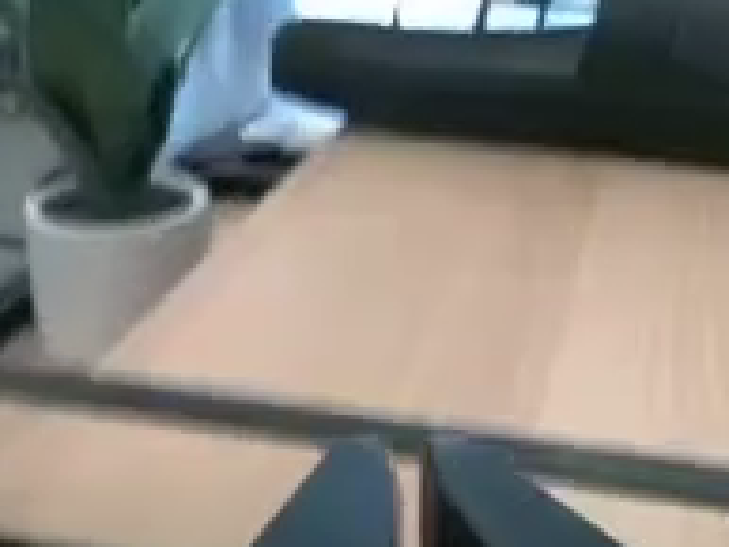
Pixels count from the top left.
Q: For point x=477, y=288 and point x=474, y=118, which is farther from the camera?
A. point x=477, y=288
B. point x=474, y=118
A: B
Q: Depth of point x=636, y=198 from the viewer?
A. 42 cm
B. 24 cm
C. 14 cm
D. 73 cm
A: A
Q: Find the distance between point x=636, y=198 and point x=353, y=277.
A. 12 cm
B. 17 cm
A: A
